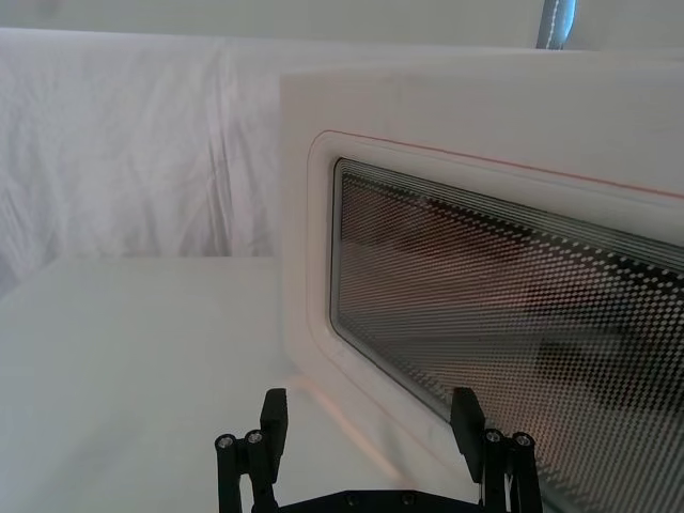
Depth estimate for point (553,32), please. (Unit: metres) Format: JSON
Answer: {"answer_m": 0.865}
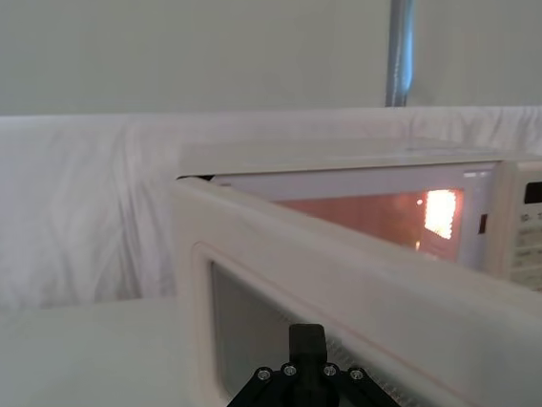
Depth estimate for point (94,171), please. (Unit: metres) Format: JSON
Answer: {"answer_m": 0.654}
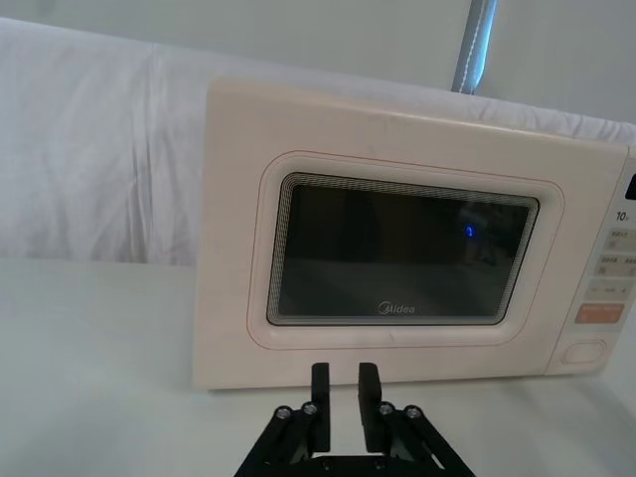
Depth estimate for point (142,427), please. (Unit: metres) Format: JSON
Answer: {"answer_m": 0.298}
